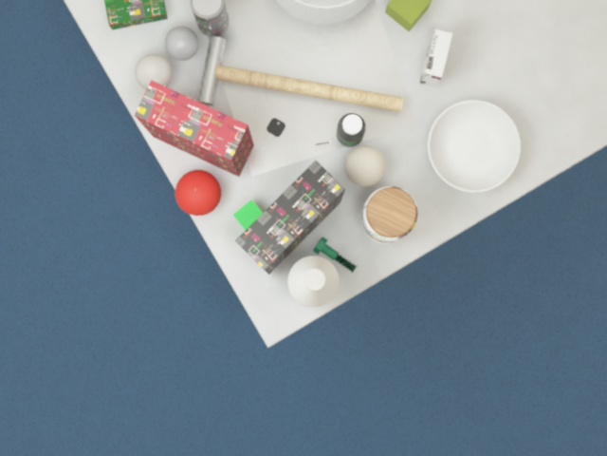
**If I'm looking through this camera, how far away is the point at [604, 83]?
(A) 2.74 m
(B) 1.33 m
(C) 1.91 m
(D) 0.93 m**
(C)

**Tell me the distance from the viewpoint to the can seen at [211, 16].
(A) 2.93 m
(B) 7.86 m
(C) 1.79 m
(D) 4.79 m**
(C)

**I wonder if the bottle seen at [350, 130] is further away from the camera than the point at [519, 201].
(A) No
(B) Yes**
(A)

**Measure the can seen at [211, 16] to the cube seen at [248, 214], straight line.
(A) 0.66 m
(B) 0.32 m**
(B)

